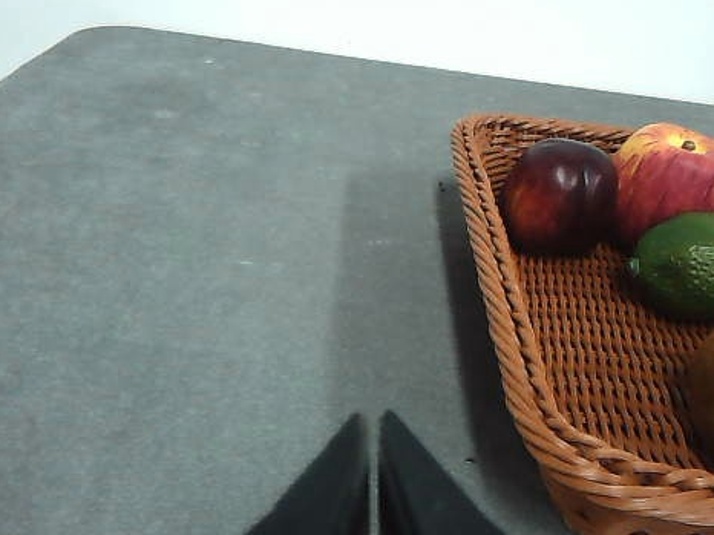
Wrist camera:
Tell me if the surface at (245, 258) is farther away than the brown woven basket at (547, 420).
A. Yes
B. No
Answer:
A.
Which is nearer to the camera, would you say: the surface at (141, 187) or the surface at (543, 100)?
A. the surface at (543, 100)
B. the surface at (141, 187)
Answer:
B.
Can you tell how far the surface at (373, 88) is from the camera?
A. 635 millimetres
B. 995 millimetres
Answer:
A.
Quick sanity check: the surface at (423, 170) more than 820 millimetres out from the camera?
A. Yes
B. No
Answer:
B.
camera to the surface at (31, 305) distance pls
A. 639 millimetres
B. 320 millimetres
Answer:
B.
